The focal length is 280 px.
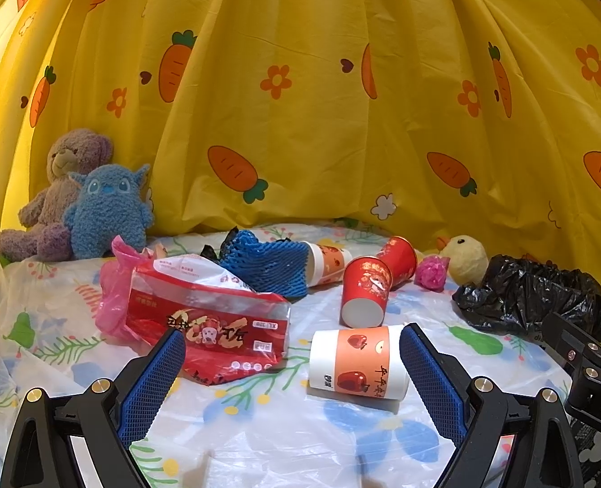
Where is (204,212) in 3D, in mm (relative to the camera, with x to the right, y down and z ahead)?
(-202, -68, 553)

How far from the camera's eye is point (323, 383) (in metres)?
0.204

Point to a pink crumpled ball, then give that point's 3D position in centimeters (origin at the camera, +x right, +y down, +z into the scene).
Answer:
[430, 272], at (21.7, 4.5, 41.7)

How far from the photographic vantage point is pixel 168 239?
55.1 centimetres

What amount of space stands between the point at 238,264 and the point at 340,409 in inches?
6.66

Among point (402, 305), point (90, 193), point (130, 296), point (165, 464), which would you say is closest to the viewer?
point (165, 464)

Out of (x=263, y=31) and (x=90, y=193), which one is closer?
(x=90, y=193)

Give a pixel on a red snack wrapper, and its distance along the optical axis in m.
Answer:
(206, 323), 0.233 m

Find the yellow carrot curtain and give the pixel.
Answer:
(319, 103)

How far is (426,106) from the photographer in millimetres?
563

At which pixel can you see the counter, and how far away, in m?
(250,453), 0.150 m

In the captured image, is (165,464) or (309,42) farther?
(309,42)

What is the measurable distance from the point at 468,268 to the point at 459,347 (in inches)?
12.92

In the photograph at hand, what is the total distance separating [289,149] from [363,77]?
0.225m

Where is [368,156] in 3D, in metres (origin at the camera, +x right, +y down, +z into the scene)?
(0.143, -0.184, 0.543)

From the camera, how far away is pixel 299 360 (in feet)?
0.853

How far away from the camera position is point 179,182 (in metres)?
0.500

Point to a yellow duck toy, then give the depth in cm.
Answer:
[467,256], 54.6 cm

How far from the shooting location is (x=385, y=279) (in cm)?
34.0

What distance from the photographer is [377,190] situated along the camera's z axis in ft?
1.919

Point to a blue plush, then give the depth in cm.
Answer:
[110,211], 43.2 cm

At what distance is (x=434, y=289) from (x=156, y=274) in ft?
1.395

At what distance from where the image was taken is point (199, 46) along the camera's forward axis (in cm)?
40.8
